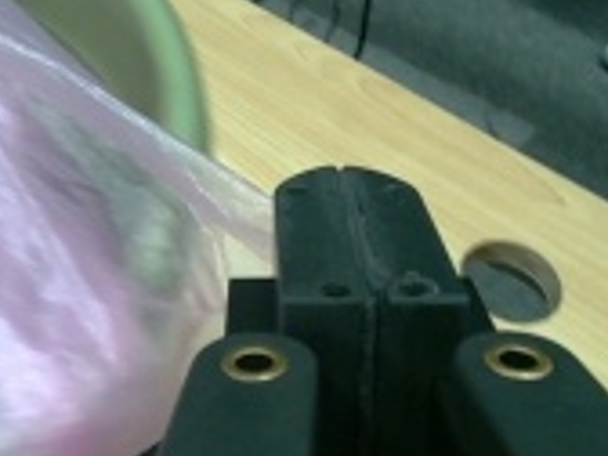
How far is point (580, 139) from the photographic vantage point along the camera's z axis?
1.45 meters

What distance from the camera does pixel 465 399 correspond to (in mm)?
71

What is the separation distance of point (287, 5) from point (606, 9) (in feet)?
2.36

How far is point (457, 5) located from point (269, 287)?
67.15 inches

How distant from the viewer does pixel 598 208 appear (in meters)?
0.43

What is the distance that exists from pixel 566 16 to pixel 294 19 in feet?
1.99

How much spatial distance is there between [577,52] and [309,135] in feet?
4.46

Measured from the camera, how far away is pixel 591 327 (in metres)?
0.37

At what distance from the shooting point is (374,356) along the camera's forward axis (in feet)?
0.27

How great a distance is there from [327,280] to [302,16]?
1577 mm

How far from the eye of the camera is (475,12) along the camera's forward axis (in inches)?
66.14

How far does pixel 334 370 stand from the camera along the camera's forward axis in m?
0.08

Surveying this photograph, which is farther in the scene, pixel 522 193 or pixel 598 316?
pixel 522 193

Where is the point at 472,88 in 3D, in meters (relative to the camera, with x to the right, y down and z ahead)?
(0.323, -0.270, 1.516)

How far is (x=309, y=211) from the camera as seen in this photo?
10.6 cm

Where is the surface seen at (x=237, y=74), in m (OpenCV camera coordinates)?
(-0.040, -0.091, 0.461)

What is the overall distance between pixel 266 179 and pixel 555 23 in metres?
1.45

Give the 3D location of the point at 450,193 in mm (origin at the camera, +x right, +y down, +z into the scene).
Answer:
(77, -19, 418)

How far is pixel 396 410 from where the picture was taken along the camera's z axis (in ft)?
0.28
